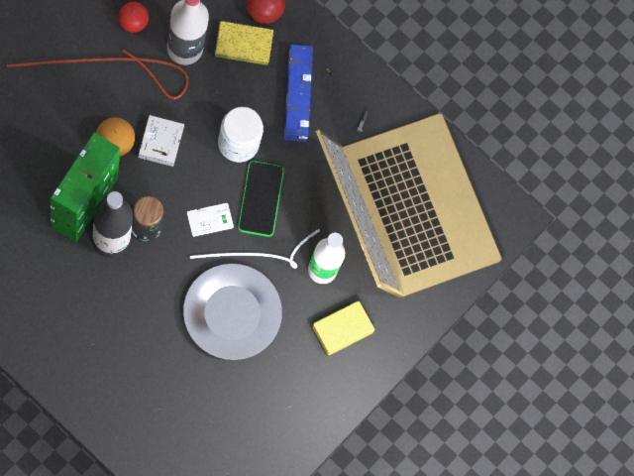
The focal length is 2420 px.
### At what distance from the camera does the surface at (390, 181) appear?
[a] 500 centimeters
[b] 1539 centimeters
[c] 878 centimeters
[a] 500 centimeters

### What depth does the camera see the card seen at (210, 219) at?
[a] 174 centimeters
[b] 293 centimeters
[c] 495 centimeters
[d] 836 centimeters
[c] 495 centimeters

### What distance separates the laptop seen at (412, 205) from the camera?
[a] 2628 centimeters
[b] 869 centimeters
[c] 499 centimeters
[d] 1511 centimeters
[c] 499 centimeters

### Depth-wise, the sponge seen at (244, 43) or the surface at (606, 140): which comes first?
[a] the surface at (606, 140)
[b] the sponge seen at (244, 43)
[b] the sponge seen at (244, 43)

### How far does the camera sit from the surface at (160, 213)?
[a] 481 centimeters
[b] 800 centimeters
[a] 481 centimeters

